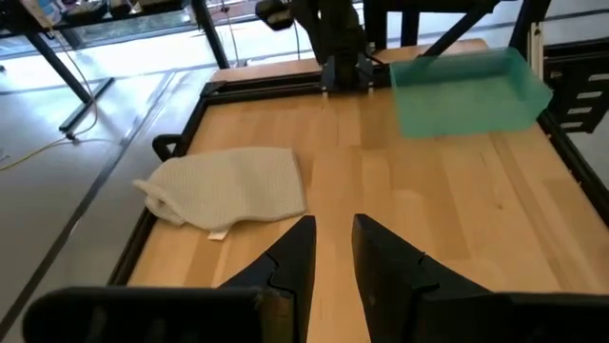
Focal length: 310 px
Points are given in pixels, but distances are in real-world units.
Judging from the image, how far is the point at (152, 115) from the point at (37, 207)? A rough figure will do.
102cm.
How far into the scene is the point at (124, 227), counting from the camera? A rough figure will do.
178cm.
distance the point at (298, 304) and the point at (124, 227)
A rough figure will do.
205cm.
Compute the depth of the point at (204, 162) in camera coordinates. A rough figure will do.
64cm.
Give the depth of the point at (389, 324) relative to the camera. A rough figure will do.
7cm.
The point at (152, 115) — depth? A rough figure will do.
257cm.
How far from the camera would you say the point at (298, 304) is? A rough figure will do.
6cm.
